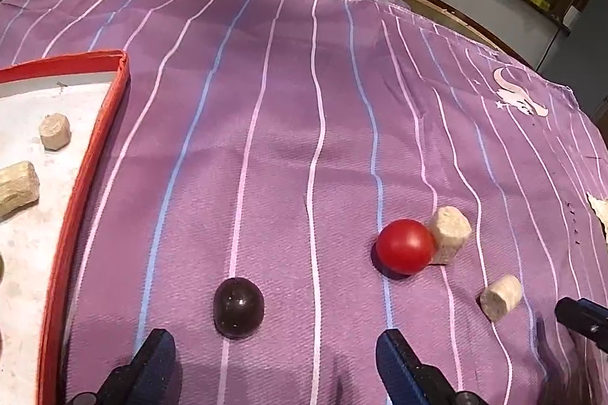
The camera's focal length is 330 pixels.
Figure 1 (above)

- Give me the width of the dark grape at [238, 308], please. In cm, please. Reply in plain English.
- I'd estimate 2.4 centimetres.
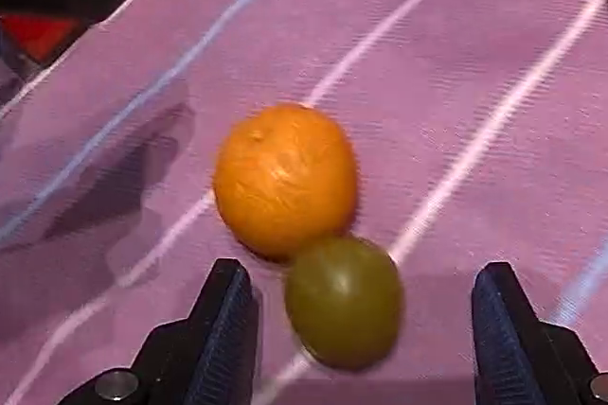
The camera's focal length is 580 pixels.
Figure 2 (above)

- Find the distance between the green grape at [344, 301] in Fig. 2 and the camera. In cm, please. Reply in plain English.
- It's roughly 11.1 centimetres from the lens.
